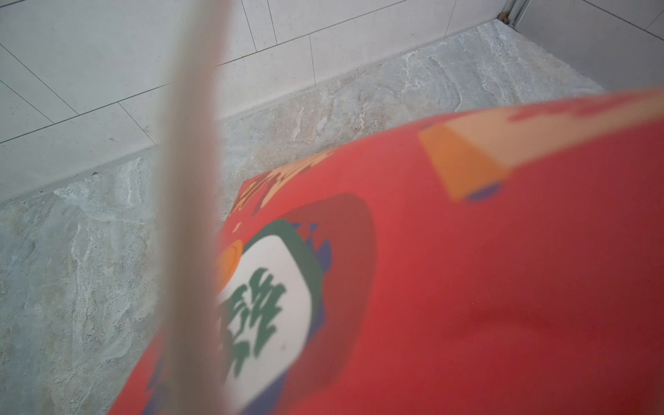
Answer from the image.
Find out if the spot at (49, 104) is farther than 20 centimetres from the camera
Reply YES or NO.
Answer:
YES
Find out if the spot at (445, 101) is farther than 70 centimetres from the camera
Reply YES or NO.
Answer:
NO
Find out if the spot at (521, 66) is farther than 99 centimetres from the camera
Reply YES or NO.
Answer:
NO
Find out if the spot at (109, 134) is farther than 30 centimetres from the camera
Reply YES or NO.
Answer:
YES
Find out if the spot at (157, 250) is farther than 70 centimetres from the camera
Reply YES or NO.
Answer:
NO
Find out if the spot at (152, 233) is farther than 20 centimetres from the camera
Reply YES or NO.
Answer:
YES
